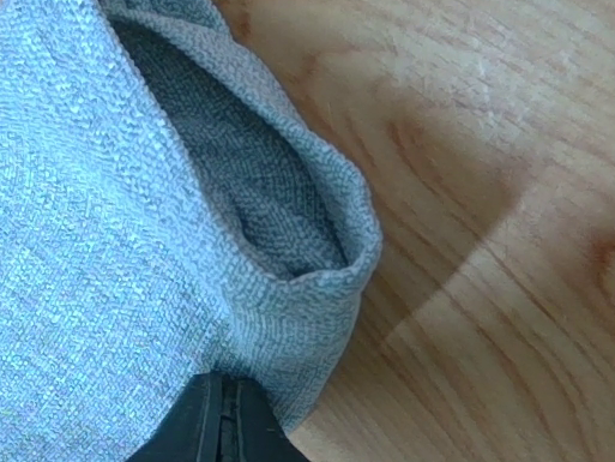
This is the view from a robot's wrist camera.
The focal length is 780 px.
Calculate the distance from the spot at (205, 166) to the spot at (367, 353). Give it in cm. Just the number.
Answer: 4.4
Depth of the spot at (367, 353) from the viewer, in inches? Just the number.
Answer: 5.5
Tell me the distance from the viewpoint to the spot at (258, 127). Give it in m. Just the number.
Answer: 0.132
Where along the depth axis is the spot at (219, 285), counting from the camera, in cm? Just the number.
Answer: 12.4
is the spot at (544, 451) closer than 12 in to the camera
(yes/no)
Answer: Yes.
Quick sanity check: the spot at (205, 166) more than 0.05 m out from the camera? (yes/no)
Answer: Yes.
